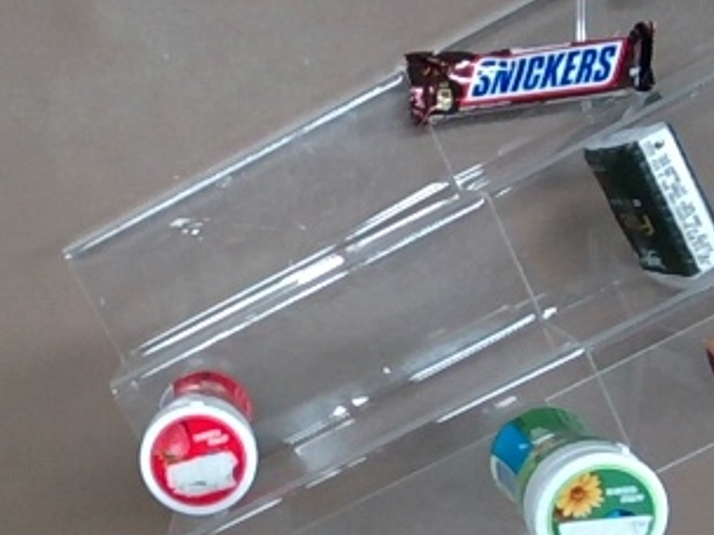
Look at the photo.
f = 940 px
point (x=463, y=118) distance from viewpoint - 563 mm
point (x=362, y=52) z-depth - 563 mm
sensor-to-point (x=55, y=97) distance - 547 mm
